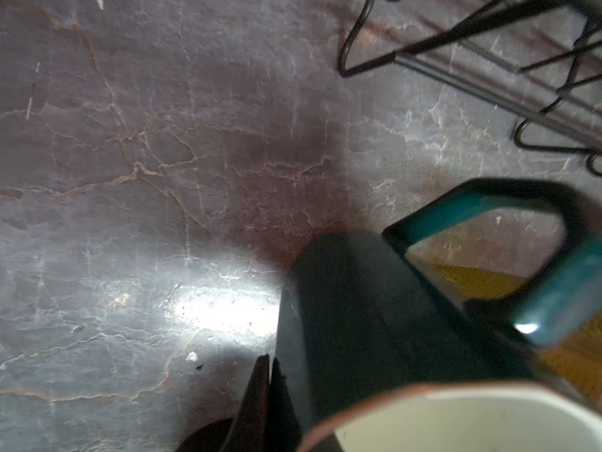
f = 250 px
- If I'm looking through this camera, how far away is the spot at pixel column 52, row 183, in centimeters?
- About 11.7 centimeters.
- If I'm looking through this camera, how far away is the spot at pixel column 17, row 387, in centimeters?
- About 12.7 centimeters.
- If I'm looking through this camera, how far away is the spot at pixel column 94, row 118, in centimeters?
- About 11.9 centimeters.
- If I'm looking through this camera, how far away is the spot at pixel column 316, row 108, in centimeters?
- About 15.3 centimeters.
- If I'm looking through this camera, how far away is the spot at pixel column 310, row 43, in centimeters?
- About 14.6 centimeters.
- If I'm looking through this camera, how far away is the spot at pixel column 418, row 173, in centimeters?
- About 18.3 centimeters.
